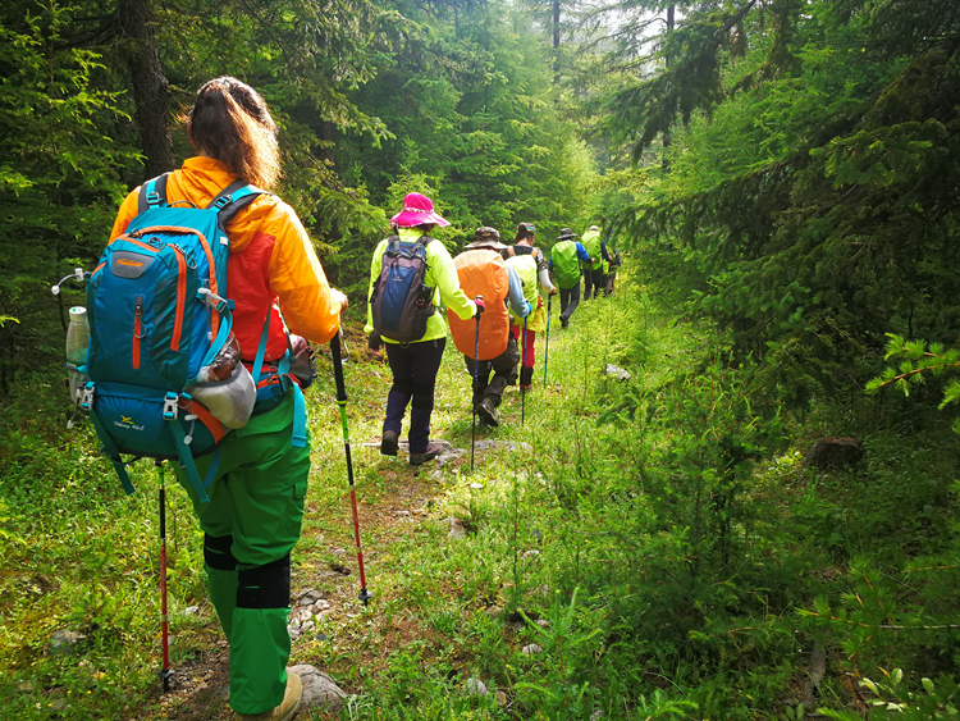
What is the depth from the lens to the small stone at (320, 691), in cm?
270.1
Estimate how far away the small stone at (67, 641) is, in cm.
301.2
